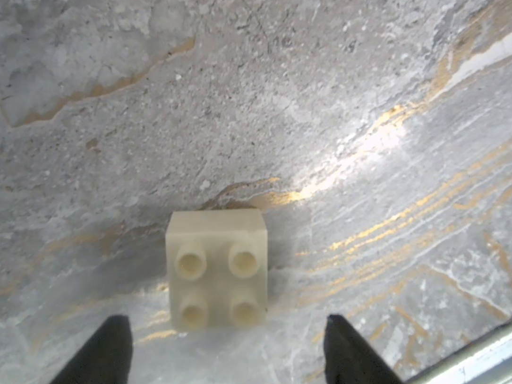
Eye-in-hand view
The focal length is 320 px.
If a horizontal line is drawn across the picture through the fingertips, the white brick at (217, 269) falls above it.
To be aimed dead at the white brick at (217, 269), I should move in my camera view up.
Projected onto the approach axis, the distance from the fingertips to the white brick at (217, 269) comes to 0.6 inches.
